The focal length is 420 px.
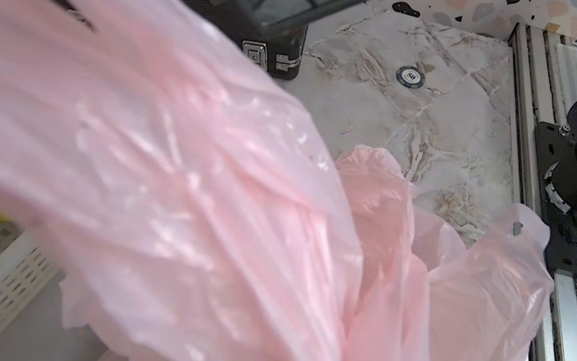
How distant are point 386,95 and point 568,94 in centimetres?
27.2

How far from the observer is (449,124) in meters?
0.512

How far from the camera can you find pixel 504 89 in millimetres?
545

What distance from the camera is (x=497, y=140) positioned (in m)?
0.498

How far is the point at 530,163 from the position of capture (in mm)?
469

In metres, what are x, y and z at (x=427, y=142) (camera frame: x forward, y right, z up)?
(0.495, 0.175, 0.044)

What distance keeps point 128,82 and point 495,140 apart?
530 mm

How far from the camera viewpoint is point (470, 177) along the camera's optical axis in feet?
1.536

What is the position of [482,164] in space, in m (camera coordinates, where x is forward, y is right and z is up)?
(0.478, 0.240, 0.018)

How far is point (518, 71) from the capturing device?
56.4 centimetres

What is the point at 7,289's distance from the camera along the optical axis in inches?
13.55

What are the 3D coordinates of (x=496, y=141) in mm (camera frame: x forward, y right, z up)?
(496, 269, 46)

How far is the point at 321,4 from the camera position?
0.095 metres

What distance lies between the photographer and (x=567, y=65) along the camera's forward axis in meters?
0.564
